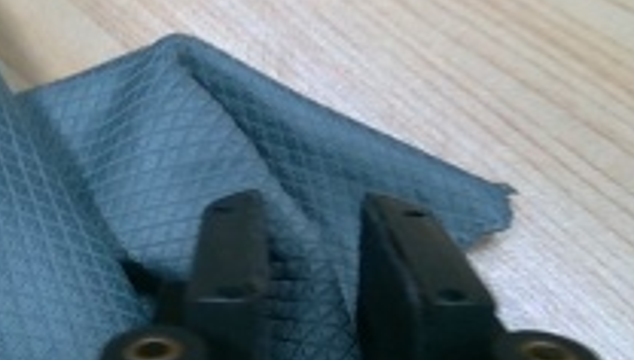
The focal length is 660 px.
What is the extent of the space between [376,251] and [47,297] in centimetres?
4.5

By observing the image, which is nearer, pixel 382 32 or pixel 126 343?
pixel 126 343

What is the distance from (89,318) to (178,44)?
48mm

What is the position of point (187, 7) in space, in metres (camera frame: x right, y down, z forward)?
(-0.028, -0.037, 0.144)

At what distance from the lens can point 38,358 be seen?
0.081 m

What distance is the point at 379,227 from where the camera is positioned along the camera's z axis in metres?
0.091

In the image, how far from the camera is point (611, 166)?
0.448 ft

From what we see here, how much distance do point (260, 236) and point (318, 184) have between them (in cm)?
2.3

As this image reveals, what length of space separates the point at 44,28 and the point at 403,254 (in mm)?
99

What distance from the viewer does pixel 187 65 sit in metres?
0.110

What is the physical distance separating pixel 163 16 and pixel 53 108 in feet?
0.150

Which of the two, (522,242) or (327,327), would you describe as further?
(522,242)

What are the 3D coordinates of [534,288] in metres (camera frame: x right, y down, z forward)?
(0.040, 0.020, 0.126)

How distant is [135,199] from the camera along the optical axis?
0.318 ft

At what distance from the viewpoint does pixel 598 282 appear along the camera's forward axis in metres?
0.127

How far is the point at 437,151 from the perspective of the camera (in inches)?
5.33

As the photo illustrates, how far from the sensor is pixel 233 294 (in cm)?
7.3

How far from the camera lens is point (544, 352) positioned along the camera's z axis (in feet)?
0.239

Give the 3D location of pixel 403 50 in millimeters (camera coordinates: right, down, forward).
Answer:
(18, -27, 144)

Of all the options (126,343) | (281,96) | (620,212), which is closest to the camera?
(126,343)

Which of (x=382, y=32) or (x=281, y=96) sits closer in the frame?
(x=281, y=96)

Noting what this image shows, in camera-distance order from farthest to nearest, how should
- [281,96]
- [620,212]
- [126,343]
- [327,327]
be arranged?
1. [620,212]
2. [281,96]
3. [327,327]
4. [126,343]
